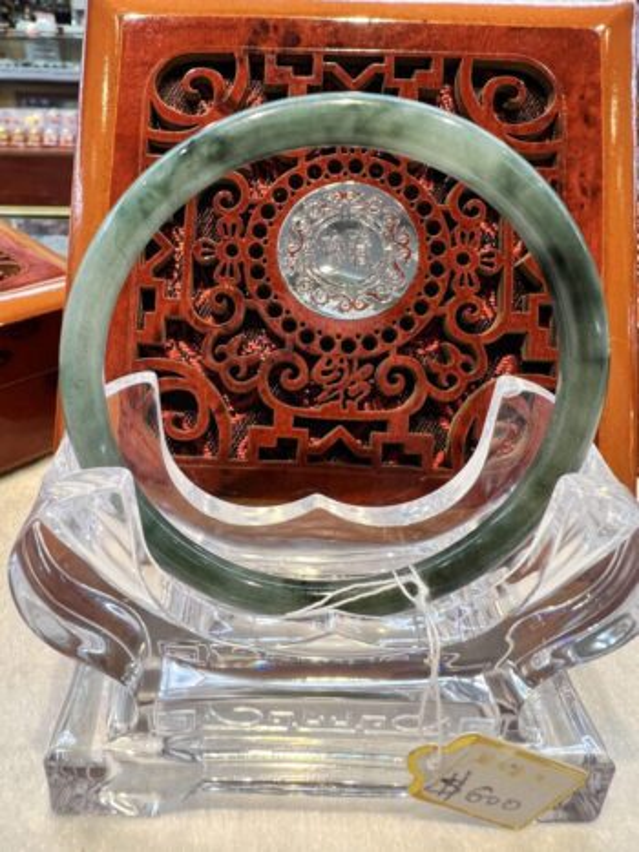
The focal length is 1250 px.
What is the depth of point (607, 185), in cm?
21.4
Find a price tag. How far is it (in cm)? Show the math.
Location: (492, 779)
Edges: (409, 770), (583, 785)
Apparent size = sqrt((583 - 409)^2 + (785 - 770)^2) = 175 px
Real size ≈ 2.2 cm
Distance = focal length * real size / apparent size = 1250 * 2.2 / 175 = 15.7 cm
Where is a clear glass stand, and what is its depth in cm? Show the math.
Location: (293, 741)
Edges: (52, 747), (594, 730)
Apparent size = sqrt((594 - 52)^2 + (747 - 730)^2) = 542 px
Real size ≈ 7.4 cm
Distance = focal length * real size / apparent size = 1250 * 7.4 / 542 = 17.1 cm
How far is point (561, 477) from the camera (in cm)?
16.9
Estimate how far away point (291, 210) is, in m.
0.215
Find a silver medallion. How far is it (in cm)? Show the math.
Location: (347, 250)
Edges: (278, 241), (419, 258)
Apparent size = sqrt((419 - 278)^2 + (258 - 241)^2) = 142 px
Real size ≈ 2.4 cm
Distance = focal length * real size / apparent size = 1250 * 2.4 / 142 = 21.1 cm
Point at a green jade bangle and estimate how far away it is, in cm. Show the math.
Location: (406, 143)
Edges: (66, 318), (603, 329)
Apparent size = sqrt((603 - 66)^2 + (329 - 318)^2) = 537 px
Real size ≈ 7.0 cm
Distance = focal length * real size / apparent size = 1250 * 7.0 / 537 = 16.3 cm
